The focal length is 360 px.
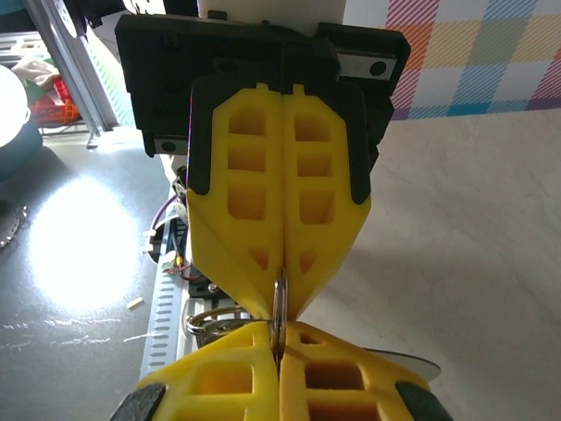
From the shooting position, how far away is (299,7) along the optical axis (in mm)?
131

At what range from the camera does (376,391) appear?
6.2cm

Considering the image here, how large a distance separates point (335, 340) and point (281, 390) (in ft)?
0.07

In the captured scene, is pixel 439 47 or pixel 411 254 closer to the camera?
pixel 411 254

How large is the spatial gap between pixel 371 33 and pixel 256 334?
109 mm

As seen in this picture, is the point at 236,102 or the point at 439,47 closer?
the point at 236,102

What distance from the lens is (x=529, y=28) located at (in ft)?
2.18

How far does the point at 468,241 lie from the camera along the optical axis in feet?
1.73

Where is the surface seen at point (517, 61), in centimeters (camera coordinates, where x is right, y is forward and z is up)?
(46.4, 71.2, 29.1)

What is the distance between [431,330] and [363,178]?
0.41m

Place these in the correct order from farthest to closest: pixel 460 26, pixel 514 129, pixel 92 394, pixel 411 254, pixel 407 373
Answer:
pixel 514 129
pixel 460 26
pixel 411 254
pixel 92 394
pixel 407 373

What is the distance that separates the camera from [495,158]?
641 millimetres

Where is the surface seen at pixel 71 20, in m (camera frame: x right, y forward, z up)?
(-0.220, 0.373, 0.200)

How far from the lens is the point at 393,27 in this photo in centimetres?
63.7

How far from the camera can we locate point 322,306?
18.43 inches

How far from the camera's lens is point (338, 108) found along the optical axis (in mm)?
108

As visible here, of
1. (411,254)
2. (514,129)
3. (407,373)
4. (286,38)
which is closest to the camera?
(407,373)

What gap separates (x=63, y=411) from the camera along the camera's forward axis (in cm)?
39.2

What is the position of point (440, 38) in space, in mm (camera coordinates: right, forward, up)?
(291, 662, 314)

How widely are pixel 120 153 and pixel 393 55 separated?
2.118 feet

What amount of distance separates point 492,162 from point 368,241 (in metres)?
0.29

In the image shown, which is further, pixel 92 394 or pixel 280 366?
pixel 92 394

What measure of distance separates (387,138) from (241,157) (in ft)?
2.09
